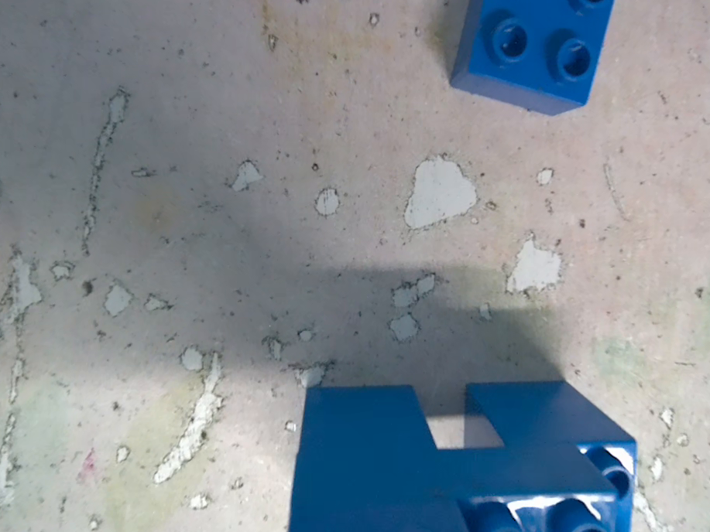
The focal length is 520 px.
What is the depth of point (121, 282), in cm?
13.2
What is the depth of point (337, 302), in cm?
13.6
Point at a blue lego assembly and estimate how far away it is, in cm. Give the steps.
Pixel: (540, 8)
Endpoints: (468, 6), (603, 44)
Span in pixels = sqrt((603 - 468)^2 + (44 - 6)^2) = 140 px
Physical span: about 3.1 cm
Distance from the camera = focal length * physical span / span in pixels = 520 * 3.1 / 140 = 11.5 cm
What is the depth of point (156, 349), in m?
0.135
